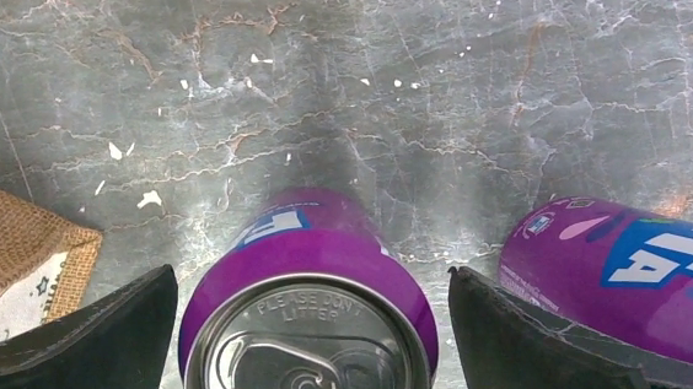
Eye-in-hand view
Is the purple can at (x=307, y=345) at a distance of less than 10 cm from the tips of the gripper fingers?
Yes
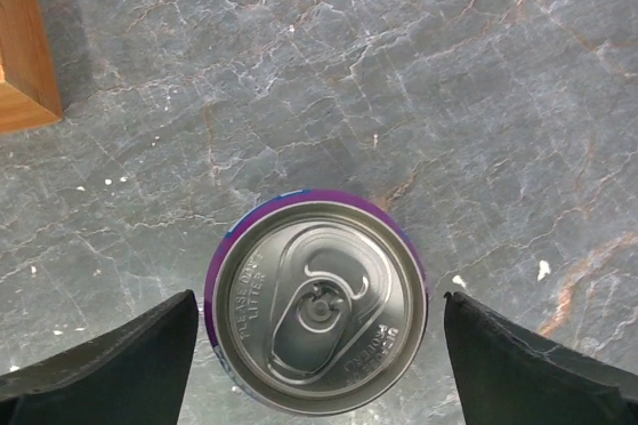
Is the beverage at (x=316, y=295) at a distance of less than 9 cm from the tips of the gripper fingers?
Yes
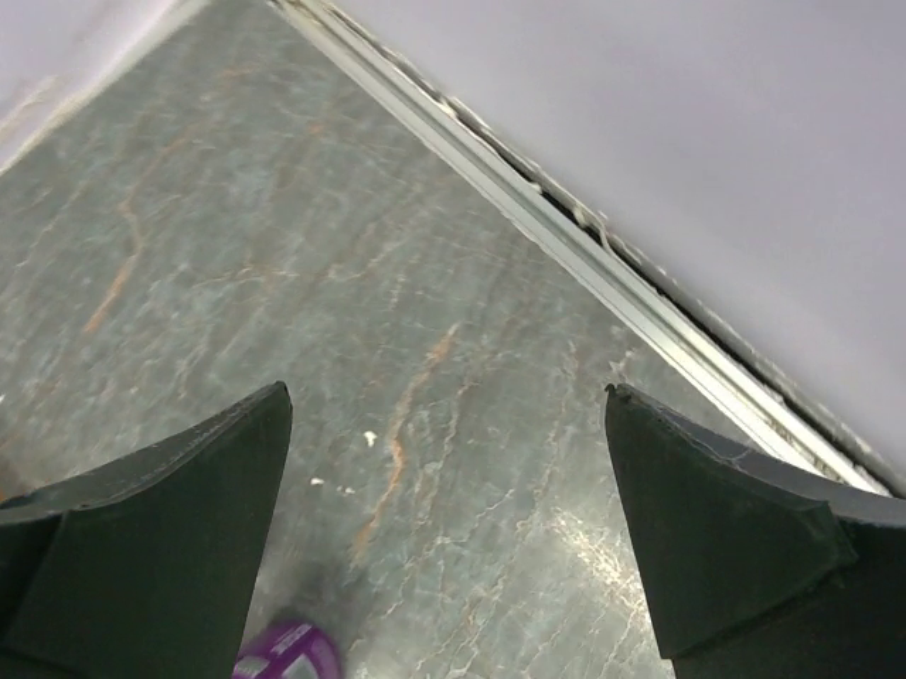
Is the purple can at (x=293, y=650) at a distance of less than 10 cm from the tips of the gripper fingers?
No
